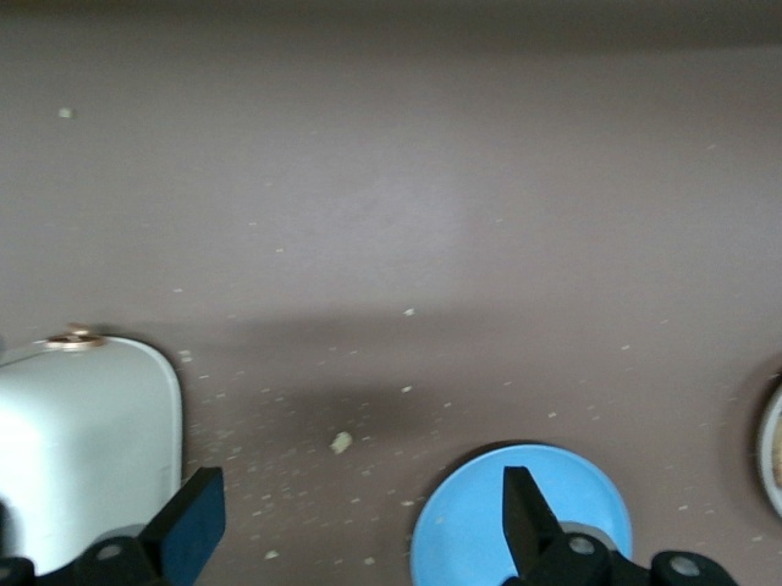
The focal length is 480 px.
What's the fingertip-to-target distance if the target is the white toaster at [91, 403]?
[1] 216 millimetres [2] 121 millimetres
1

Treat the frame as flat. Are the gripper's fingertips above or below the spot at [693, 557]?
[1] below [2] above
2

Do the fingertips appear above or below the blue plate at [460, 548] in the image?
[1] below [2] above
2

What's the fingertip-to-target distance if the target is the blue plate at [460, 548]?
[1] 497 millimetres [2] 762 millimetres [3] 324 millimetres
3

